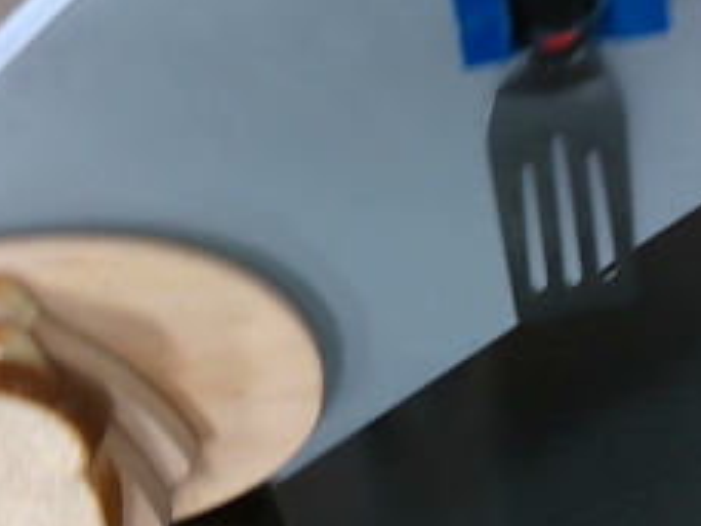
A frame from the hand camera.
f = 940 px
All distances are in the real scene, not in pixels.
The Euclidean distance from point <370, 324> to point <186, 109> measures 0.097 m.
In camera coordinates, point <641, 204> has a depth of 0.297 m.
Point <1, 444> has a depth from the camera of 0.271 m.
